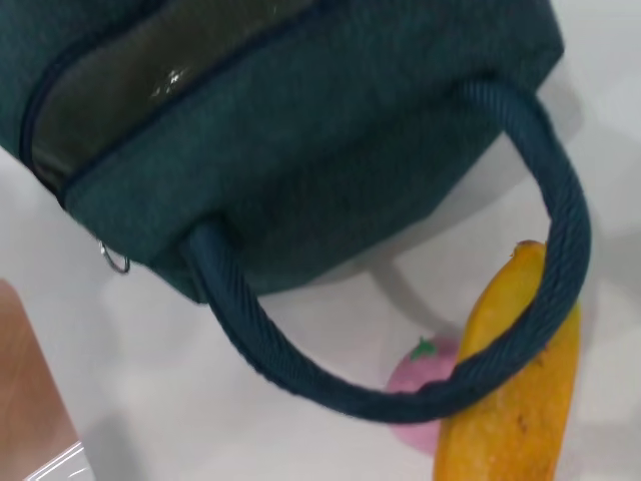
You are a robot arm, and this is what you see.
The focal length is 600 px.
How far apart, point to point, are the spot at [279, 418] and the spot at [356, 289]? In centimeters, please. roughly 9.3 cm
What's the z-distance of the spot at [221, 456] from the camera? In centimeters, please. roughly 37.5 cm
Check whether the distance from the camera to the spot at [356, 289] is below 20 cm. no
depth of the spot at [279, 418]
In centimeters, please. roughly 37.2 cm
How far into the scene is the spot at [620, 195], counting from the camera? In centimeters, please. roughly 34.4 cm
Is the camera more than 20 cm away from the spot at [464, 282]? yes
camera to the spot at [621, 150] distance pls
In centimeters, please. roughly 35.1 cm
Estimate the real-world distance between the spot at [221, 456] and the spot at [621, 150]. In centimeters, please. roughly 29.8 cm
